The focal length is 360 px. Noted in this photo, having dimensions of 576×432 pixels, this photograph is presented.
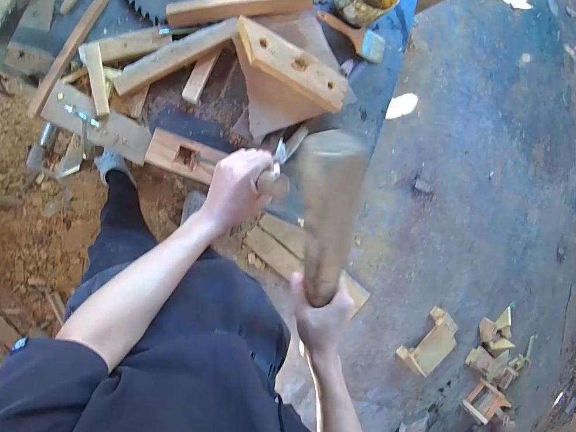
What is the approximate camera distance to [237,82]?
689 millimetres

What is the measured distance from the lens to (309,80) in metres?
0.622

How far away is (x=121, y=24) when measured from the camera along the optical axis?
613 millimetres

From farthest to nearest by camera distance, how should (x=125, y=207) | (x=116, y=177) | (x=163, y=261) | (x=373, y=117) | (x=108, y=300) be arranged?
(x=116, y=177), (x=125, y=207), (x=373, y=117), (x=163, y=261), (x=108, y=300)

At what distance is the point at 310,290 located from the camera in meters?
0.474

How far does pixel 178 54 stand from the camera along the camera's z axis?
61.3 centimetres

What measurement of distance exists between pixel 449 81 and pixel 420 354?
1337 millimetres

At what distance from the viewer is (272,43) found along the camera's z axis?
1.958ft

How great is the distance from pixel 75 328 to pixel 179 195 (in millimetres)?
1074

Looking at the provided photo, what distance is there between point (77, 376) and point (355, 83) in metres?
0.735

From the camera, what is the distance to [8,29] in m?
0.371

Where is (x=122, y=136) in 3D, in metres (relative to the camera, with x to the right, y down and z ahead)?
(-0.309, -0.154, 0.622)

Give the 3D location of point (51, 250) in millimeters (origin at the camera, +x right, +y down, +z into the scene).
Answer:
(-954, 149, 1242)

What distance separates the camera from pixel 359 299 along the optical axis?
1.596 meters

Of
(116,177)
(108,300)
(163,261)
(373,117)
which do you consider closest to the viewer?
(108,300)

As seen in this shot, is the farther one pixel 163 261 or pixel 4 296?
pixel 4 296

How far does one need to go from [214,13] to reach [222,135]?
24.6 centimetres

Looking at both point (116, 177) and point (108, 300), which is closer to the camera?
point (108, 300)

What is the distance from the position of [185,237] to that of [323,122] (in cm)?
40.5

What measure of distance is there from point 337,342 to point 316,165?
273 millimetres

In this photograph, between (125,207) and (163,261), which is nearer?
(163,261)

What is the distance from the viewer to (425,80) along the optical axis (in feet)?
5.247

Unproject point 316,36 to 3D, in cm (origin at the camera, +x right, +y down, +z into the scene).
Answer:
(7.6, -35.4, 66.3)
